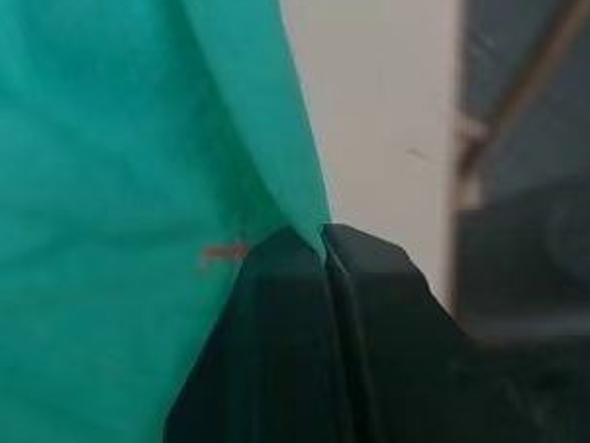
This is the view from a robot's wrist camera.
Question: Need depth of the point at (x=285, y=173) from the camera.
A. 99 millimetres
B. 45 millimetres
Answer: A

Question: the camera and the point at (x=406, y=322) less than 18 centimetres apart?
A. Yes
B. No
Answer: A

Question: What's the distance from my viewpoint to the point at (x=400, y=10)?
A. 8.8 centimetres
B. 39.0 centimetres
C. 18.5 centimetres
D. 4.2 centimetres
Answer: C

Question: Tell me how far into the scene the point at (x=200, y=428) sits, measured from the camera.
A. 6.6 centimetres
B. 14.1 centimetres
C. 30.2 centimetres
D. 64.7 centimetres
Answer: A

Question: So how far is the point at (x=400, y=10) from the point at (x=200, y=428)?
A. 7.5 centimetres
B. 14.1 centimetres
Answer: B

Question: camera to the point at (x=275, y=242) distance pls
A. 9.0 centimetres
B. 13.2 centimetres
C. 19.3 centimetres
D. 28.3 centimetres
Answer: A

